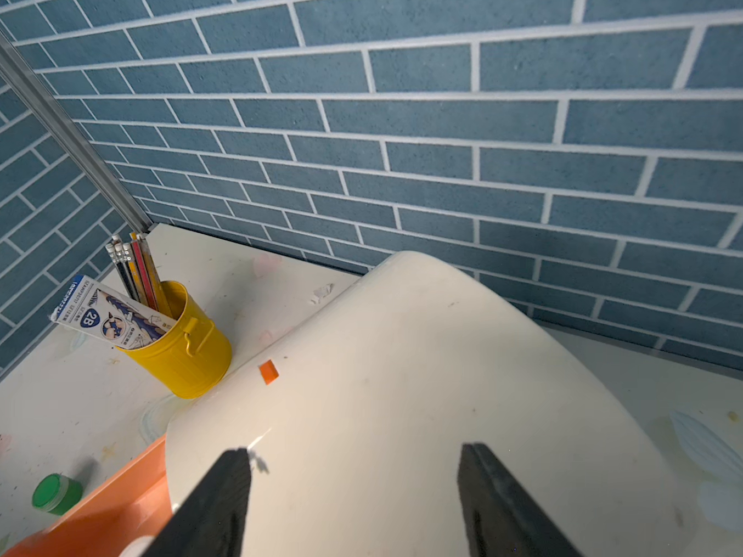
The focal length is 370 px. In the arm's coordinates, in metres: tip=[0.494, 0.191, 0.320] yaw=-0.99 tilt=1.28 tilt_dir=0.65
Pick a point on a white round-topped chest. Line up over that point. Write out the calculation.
White round-topped chest: at (411, 365)
Going straight down, the gripper lands at: (382, 518)
Offset right in the picture ≈ 0.017 m
Offset up in the picture ≈ 0.053 m
Picture right, in the arm's axes = (cos(yaw), sin(yaw)) = (cos(-0.99), sin(-0.99)) = (0.549, -0.836)
Picture up, in the arm's axes = (-sin(yaw), cos(yaw)) = (0.836, 0.549)
Move = offset right × picture right + offset up × picture up = 0.017 × (0.549, -0.836) + 0.053 × (0.836, 0.549) = (0.054, 0.015) m
New position = tip + move = (0.494, 0.191) + (0.054, 0.015) = (0.548, 0.206) m
Length of the move = √(0.054² + 0.015²) = 0.056 m
Lined up to begin with (within 0.02 m)? 0.056 ≥ 0.02, so no
